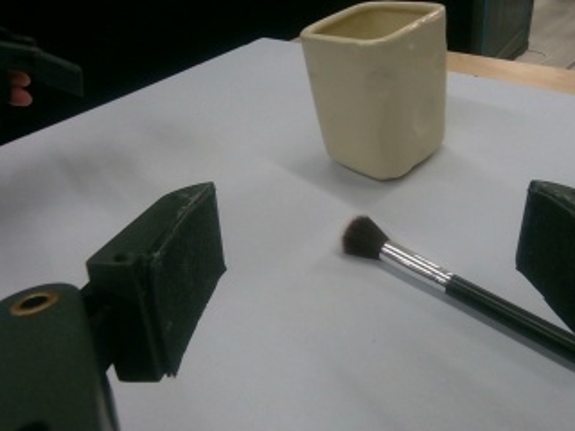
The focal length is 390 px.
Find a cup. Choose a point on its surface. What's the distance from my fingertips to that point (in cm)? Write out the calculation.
Where the fingertips would meet: at (373, 238), depth: about 11.2 cm
Cup: at (380, 85), depth: about 24.7 cm
Forward = object depth - fingertip depth = 24.7 - 11.2 = 13.5 cm
Right of the fingertips: about 1.5 cm
Down from the fingertips: about -8.9 cm
Distance = sqrt(forward^2 + right^2 + down^2) = sqrt(13.5^2 + 1.5^2 + (-8.9)^2) = 16.2 cm
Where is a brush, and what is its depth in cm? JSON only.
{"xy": [453, 284], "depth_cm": 20.8}
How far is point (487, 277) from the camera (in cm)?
21.8
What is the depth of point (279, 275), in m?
0.246
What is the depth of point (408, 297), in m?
0.217
